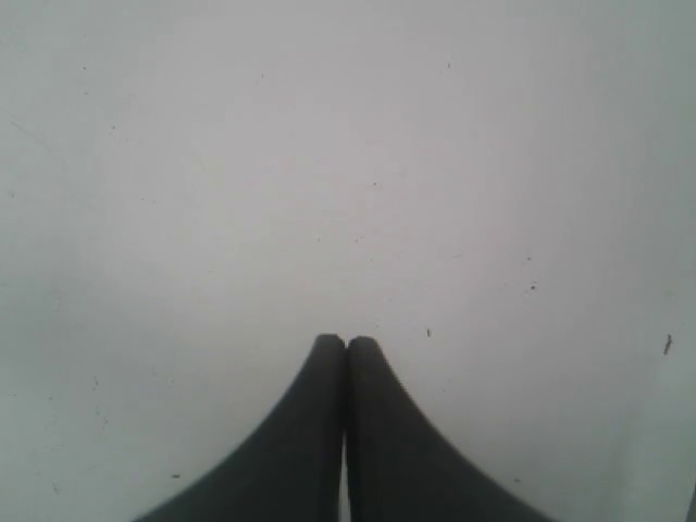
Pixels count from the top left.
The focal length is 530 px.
Please tell me the depth of the spot at pixel (149, 221) as seen from the camera. Use a full sentence. -> The spot at pixel (149, 221) sits 0.324 m from the camera.
Is the camera more than 0.6 m away from the spot at pixel (234, 378)? True or false? -> False.
Which is farther from the spot the photo was taken from, the spot at pixel (282, 414) or the spot at pixel (629, 358)? Use a full sentence. -> In terms of distance to the camera, between the spot at pixel (282, 414) and the spot at pixel (629, 358) the larger belongs to the spot at pixel (629, 358).
How far is the spot at pixel (36, 244) from me, looking through this camera? Use a full sentence. -> In camera coordinates, the spot at pixel (36, 244) has a depth of 0.316 m.
distance camera the spot at pixel (669, 336)
Use a full sentence. -> In camera coordinates, the spot at pixel (669, 336) has a depth of 0.363 m.
If I drew a straight line from the spot at pixel (669, 336) to the spot at pixel (234, 378), how long would it be? Use a full sentence. -> The distance separating the spot at pixel (669, 336) and the spot at pixel (234, 378) is roughly 0.288 m.
